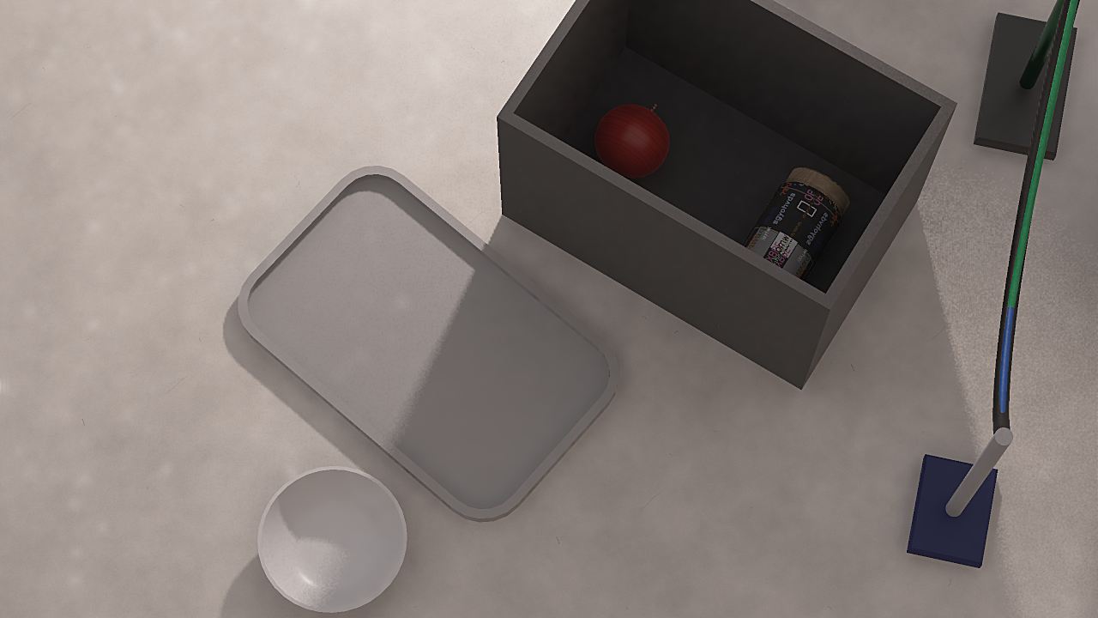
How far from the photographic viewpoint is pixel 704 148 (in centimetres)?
210.3

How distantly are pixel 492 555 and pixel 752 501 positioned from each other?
221 mm

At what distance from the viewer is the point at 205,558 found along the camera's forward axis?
6.542 feet

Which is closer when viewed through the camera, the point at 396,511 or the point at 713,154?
the point at 396,511

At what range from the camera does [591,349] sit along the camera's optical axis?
2047mm

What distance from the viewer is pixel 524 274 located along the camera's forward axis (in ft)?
6.79

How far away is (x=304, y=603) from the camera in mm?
1950

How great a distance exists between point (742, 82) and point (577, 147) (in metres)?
0.16

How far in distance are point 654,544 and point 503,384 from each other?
186 millimetres

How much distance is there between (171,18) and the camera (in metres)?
2.15

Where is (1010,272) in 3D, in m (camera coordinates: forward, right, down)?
(1.907, 0.365, -0.029)

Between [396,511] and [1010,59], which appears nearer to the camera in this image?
[396,511]

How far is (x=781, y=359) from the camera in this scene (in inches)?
78.67

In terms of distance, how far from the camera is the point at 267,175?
2.10 metres

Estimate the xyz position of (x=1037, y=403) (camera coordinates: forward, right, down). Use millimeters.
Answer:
(2035, 413, 80)

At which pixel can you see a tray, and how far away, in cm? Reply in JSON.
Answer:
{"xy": [429, 342], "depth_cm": 204.9}

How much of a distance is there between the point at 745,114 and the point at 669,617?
0.45 metres
